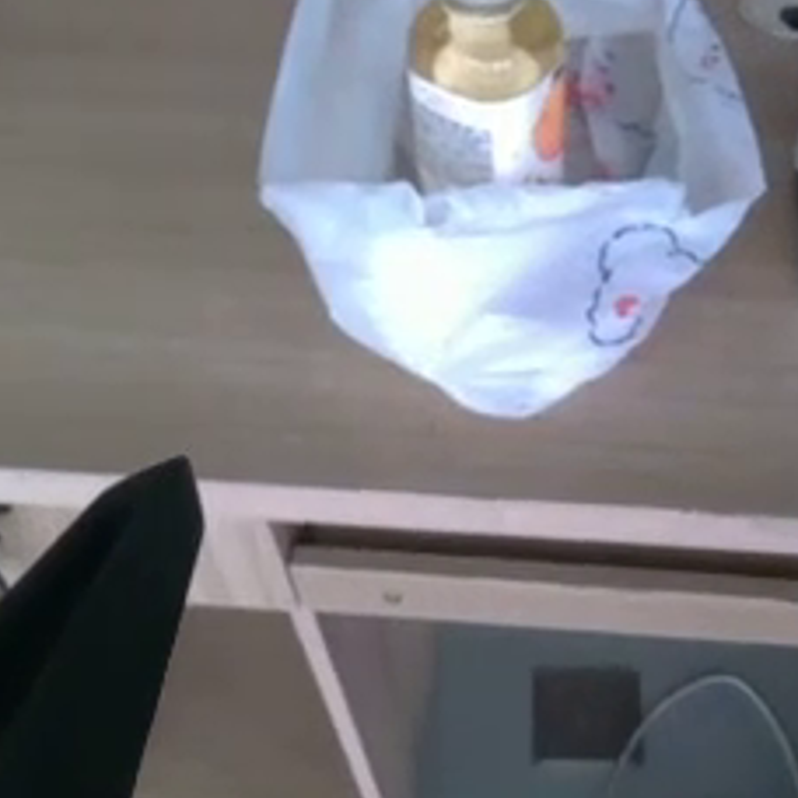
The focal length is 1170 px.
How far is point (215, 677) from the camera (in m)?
1.157
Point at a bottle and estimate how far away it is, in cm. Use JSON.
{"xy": [484, 82], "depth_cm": 49.9}
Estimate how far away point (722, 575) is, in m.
0.629
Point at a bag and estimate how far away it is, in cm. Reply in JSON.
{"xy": [502, 285], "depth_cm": 50.6}
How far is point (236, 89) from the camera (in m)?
0.709
